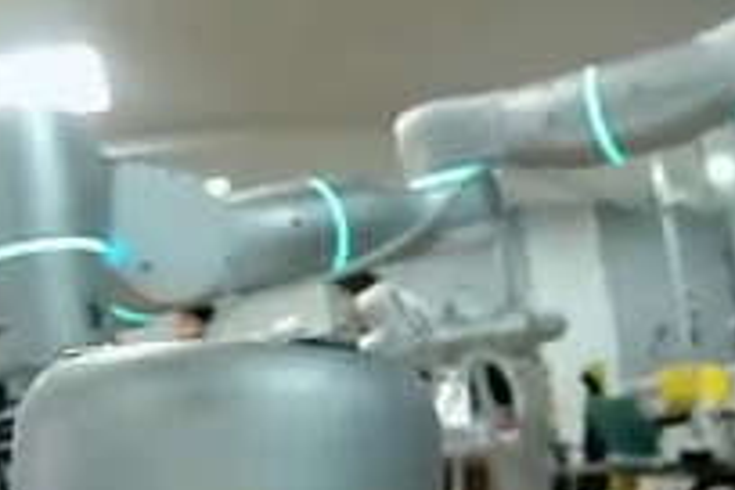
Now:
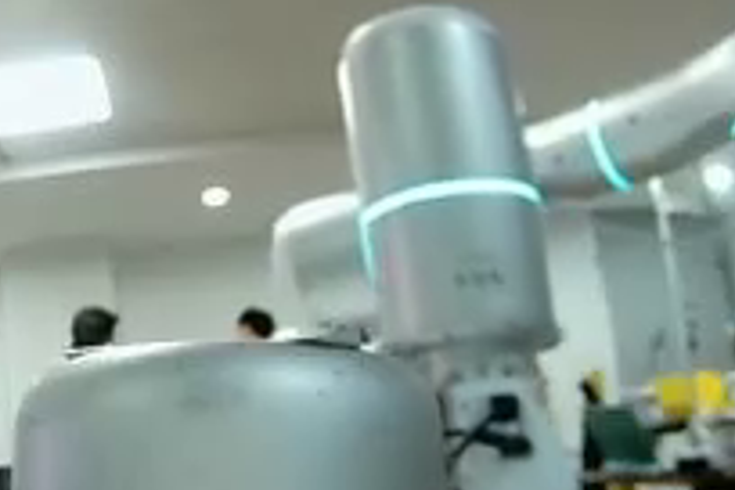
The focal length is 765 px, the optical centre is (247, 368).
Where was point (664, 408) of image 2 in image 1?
[667, 400]
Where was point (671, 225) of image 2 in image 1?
[674, 216]
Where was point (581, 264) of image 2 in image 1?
[585, 256]
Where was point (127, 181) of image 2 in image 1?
hidden
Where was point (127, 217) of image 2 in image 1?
hidden
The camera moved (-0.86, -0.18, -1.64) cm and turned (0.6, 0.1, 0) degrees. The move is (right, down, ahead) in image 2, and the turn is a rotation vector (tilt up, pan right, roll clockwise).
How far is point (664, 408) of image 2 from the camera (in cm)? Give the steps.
In image 1: (667, 400)
Lens distortion: too large to triangulate
Estimated depth ~ 431.8 cm
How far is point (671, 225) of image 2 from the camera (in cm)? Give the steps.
In image 1: (674, 216)
Lens distortion: too large to triangulate
Estimated depth ~ 449.7 cm
